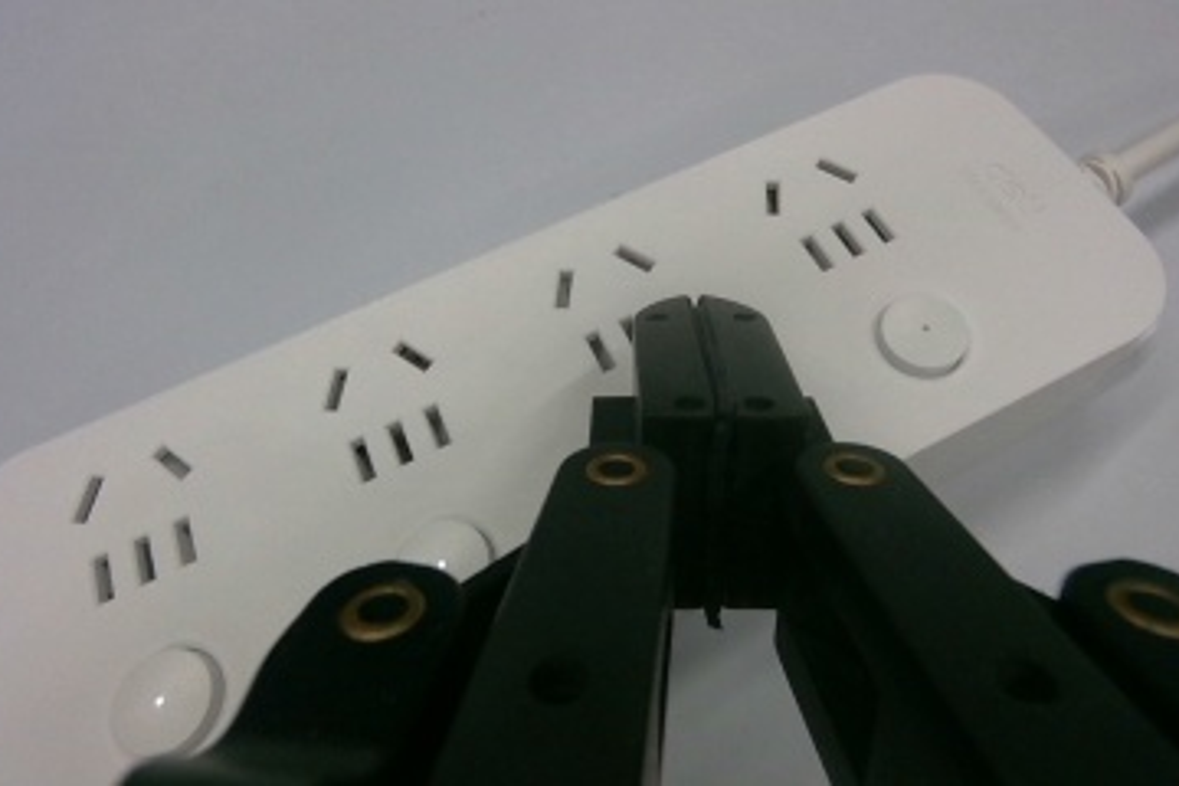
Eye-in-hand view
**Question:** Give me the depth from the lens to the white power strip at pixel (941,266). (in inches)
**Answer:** 4.9 in

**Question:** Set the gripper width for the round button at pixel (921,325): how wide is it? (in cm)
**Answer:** 1.4 cm

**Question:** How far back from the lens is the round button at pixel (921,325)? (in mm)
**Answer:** 118 mm

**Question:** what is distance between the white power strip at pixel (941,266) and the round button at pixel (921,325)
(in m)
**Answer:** 0.014 m

